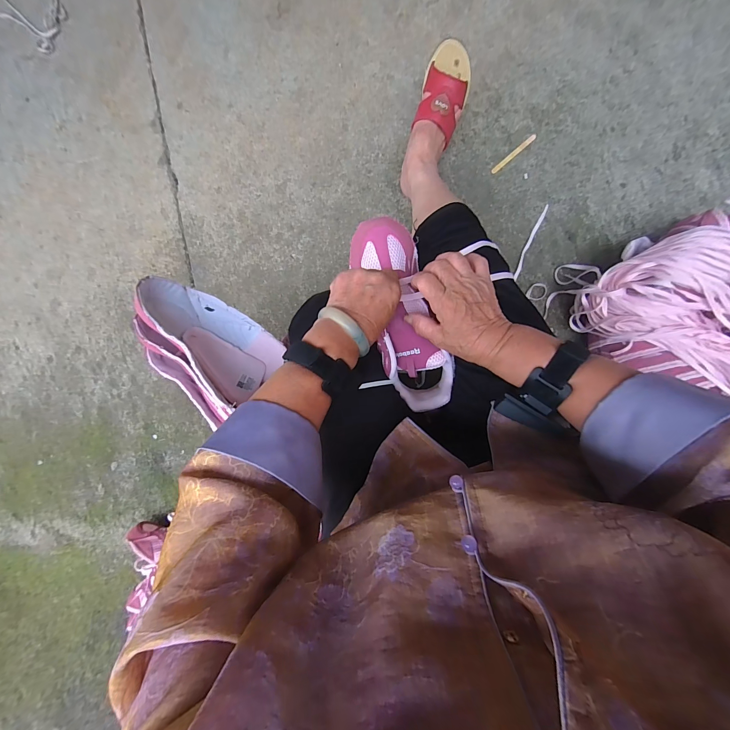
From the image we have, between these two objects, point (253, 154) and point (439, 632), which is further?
point (253, 154)

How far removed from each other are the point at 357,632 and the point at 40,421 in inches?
47.01

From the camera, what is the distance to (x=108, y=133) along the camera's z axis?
81.8 centimetres

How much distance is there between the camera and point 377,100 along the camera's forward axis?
0.728 metres

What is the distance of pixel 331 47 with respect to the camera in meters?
0.732

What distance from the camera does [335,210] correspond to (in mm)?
758

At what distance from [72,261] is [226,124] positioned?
553 mm

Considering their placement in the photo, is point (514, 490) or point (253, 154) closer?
point (514, 490)

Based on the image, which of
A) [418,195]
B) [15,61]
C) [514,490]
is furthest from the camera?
[15,61]

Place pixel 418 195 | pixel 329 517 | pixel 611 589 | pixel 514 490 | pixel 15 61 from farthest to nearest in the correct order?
1. pixel 15 61
2. pixel 418 195
3. pixel 329 517
4. pixel 514 490
5. pixel 611 589

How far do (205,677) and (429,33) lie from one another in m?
1.063

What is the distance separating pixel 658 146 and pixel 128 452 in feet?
4.850

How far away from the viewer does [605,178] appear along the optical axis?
684 millimetres

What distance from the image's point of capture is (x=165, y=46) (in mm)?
782

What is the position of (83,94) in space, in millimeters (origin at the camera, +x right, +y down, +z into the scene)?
(-719, -692, 818)

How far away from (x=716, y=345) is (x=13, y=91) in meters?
1.701

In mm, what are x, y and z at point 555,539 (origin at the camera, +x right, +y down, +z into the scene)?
(118, 108, 198)

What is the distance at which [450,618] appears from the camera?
19.3cm

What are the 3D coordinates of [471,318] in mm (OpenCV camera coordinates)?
(108, -47, 323)

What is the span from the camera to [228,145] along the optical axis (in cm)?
78.1

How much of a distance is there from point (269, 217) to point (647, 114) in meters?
0.847

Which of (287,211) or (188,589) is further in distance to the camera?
(287,211)

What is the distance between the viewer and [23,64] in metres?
0.839
